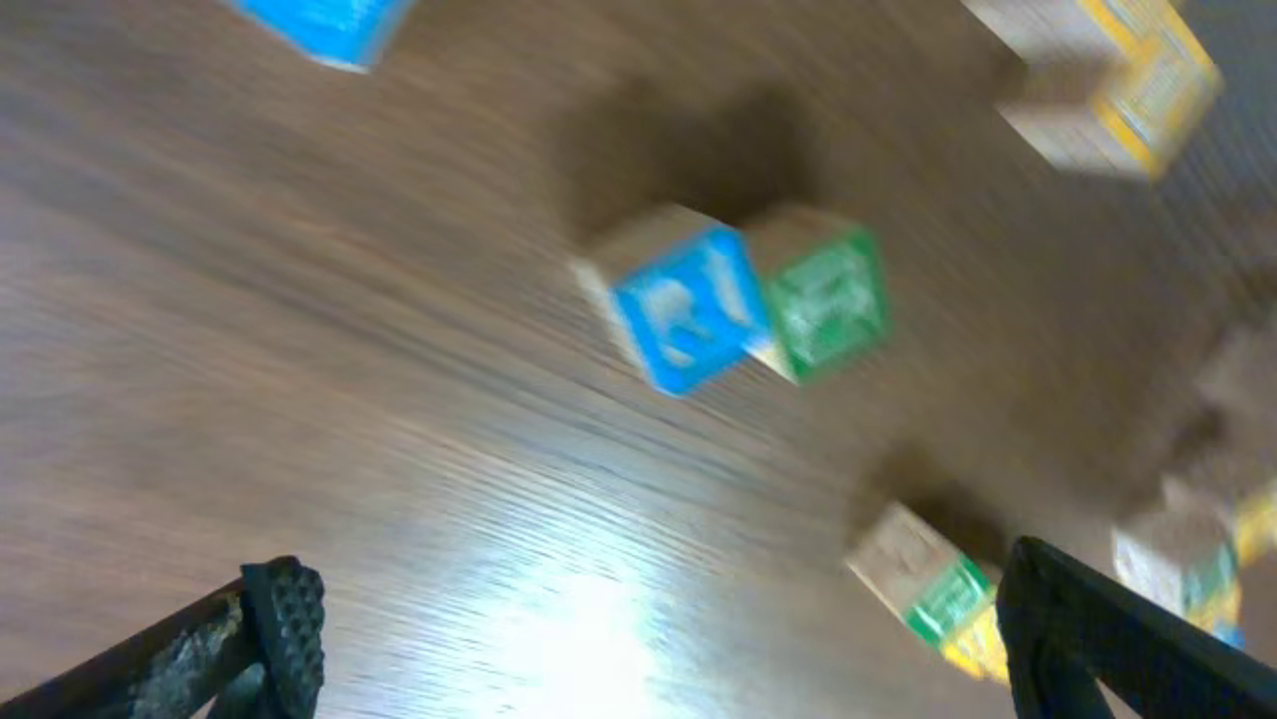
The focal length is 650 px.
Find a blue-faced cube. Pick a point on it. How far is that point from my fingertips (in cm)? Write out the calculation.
Where the fingertips would meet: pixel (632, 590), depth ~ 9.5 cm
Blue-faced cube: pixel (667, 272), depth ~ 13.7 cm
Ahead = object depth - fingertip depth = 13.7 - 9.5 = 4.2 cm
Right of the fingertips ~ 0.7 cm
Down from the fingertips ~ -5.2 cm
Straight-line distance = sqrt(ahead**2 + right**2 + down**2) = sqrt(4.2**2 + 0.7**2 + (-5.2)**2) = 6.7 cm
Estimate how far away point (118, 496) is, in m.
0.145
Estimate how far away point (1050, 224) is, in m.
0.212
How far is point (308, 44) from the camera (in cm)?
10.2
